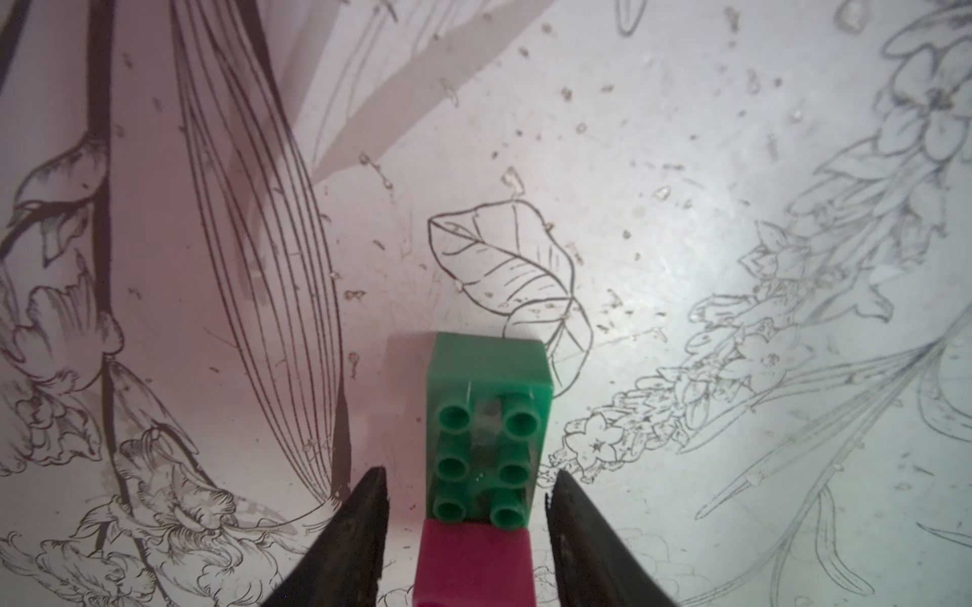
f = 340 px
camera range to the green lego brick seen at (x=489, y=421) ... 9 centimeters.
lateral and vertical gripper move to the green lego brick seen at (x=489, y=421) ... Right by 0 centimeters, then up by 2 centimeters.
